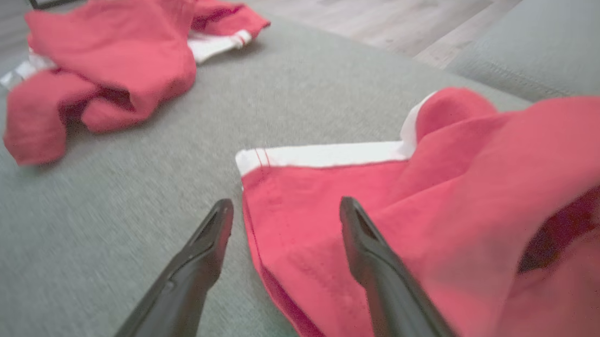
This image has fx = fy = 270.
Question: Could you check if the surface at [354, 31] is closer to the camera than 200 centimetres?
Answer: Yes.

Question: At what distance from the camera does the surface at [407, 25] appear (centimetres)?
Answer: Around 137.6 centimetres.

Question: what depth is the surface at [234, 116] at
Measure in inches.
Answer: Around 8.0 inches.

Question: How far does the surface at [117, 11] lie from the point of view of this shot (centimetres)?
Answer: Around 23.1 centimetres.

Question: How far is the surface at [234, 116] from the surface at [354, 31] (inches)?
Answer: Around 50.6 inches.

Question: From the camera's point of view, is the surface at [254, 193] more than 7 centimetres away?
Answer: Yes.

